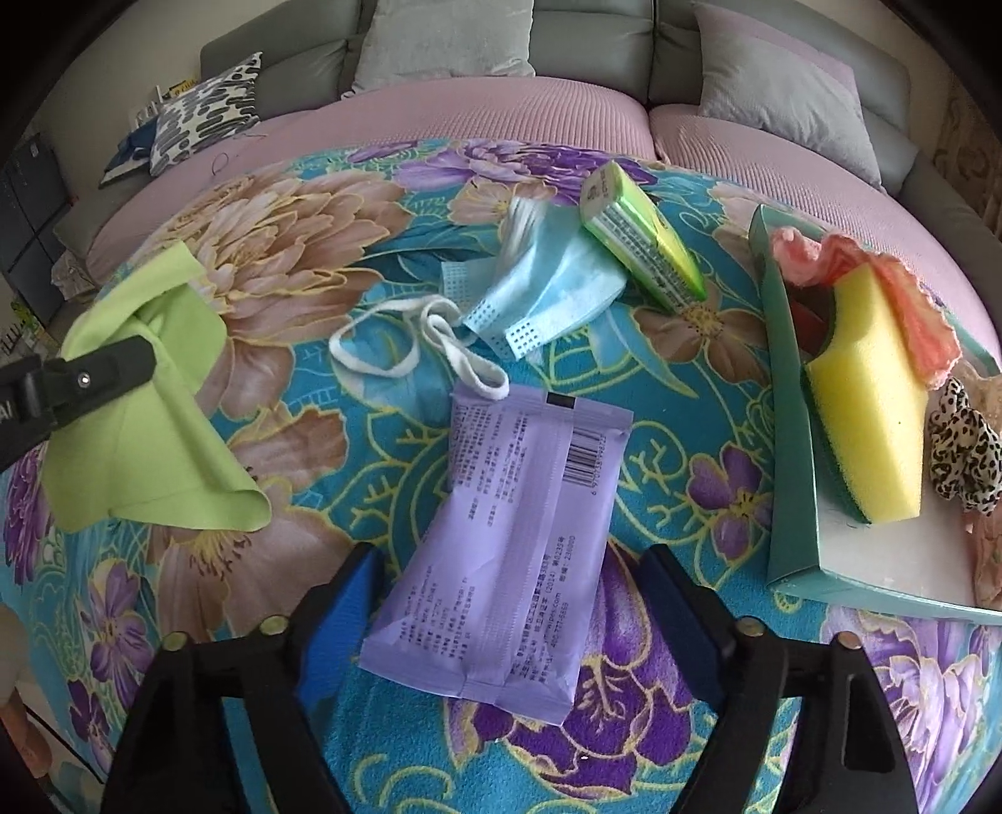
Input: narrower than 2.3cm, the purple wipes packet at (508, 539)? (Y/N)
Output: N.
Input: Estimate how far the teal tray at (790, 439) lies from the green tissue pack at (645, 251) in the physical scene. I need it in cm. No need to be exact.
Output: Somewhere around 9cm.
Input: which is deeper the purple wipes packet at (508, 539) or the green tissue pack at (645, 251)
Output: I'd go with the green tissue pack.
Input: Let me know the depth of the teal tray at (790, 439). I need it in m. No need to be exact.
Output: It's roughly 0.11m from the lens.
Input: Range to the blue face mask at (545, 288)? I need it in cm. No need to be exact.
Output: It's 13cm away.
